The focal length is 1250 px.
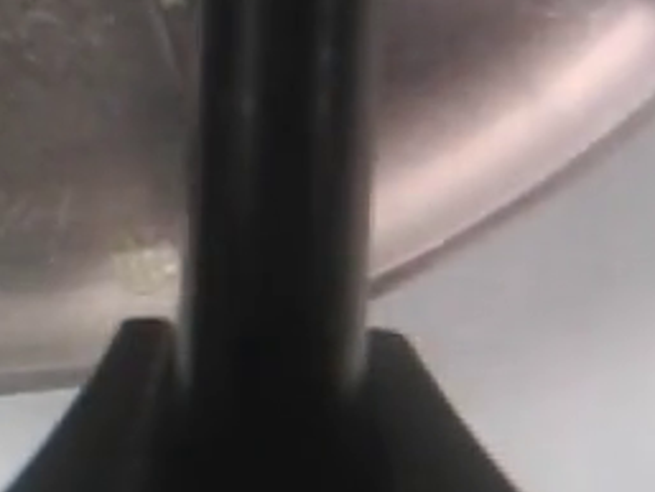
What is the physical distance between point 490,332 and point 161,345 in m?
0.085

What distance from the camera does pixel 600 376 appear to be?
0.191m

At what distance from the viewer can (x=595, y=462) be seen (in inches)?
7.70

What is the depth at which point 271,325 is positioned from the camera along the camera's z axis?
0.330 ft

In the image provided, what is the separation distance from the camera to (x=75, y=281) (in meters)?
0.174

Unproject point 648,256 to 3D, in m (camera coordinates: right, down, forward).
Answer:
(0.046, 0.001, 0.185)

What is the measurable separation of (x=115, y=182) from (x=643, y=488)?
0.094 meters

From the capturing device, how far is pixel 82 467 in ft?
0.296

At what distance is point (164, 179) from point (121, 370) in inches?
2.60

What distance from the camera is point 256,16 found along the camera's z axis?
99mm

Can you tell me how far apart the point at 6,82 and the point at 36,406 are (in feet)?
0.165

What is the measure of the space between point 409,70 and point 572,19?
0.023 metres

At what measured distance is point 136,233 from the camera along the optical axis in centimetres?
17.1

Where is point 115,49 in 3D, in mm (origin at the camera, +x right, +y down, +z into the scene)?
(-28, -26, 161)

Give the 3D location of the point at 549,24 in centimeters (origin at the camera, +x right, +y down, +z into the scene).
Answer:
(3.0, -3.0, 16.9)

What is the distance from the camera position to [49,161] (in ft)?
0.546

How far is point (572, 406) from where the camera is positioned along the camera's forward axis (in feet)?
0.630
